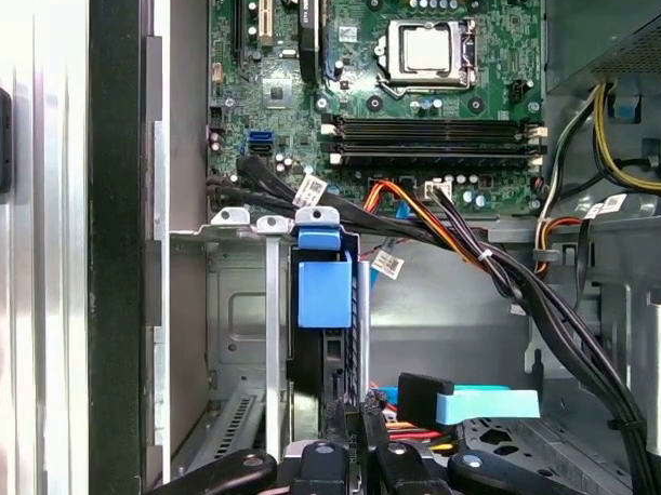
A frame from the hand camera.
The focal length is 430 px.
Please report how much more distance separates the camera from point (615, 69) than from point (595, 470). Give it in centimeters. Just the number.
5.3
Tell me the distance between the camera and point (635, 108). Give it in centimeters. Just the number.
33.1
Checking: how far is point (356, 277) from my camera right now? Give it in centimeters. Just the number.
18.2
Give the depth of point (388, 41) relative to the camera. Give it in centimeters. Just the number.
31.0
Give the depth of point (428, 189) relative to the camera. Give it in centimeters. Just the number.
28.9
Depth estimate for point (261, 49), please. Give it in centimeters. Just the number.
30.9
Quick check: how far is point (615, 69) from point (388, 41)? Give it in centimeters. Just the number.
15.2
